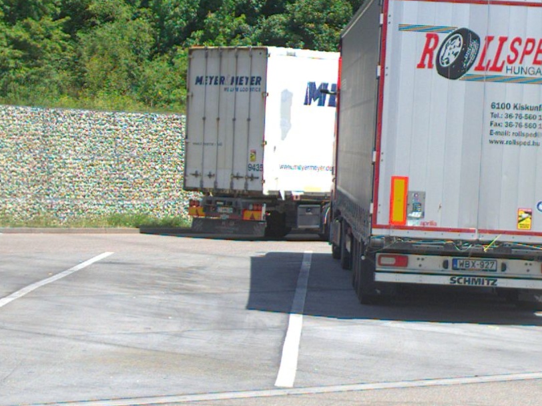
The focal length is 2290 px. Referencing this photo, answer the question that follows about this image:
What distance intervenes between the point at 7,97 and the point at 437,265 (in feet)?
75.0

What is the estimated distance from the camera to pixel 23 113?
49848 millimetres

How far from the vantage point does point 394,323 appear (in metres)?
26.1

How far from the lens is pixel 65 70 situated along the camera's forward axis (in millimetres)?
53973

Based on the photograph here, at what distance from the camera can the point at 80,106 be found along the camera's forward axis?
51054 millimetres

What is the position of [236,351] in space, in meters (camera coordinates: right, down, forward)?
(-0.33, 1.42, 22.00)

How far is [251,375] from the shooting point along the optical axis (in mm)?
19858

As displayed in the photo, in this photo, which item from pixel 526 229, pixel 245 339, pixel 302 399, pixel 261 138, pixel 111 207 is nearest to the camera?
pixel 302 399

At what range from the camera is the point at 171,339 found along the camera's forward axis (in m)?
23.0

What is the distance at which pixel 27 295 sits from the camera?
2777cm

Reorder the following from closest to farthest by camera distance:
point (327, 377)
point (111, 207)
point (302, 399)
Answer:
point (302, 399) < point (327, 377) < point (111, 207)

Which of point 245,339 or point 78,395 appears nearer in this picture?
point 78,395

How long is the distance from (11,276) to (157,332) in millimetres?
8579

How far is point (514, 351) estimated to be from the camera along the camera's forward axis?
75.9 feet

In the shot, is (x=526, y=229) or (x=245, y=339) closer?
(x=245, y=339)

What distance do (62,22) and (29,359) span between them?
3347 cm

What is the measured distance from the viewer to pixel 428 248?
2666 cm

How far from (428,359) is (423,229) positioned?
4791 millimetres

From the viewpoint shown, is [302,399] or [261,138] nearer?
[302,399]

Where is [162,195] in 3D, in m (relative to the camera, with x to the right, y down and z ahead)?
(-2.48, -0.17, 52.37)

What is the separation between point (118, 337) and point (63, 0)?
1228 inches

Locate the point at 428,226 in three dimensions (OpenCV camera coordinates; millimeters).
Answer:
(1846, 272, 26651)

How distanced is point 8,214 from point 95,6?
8.53 meters
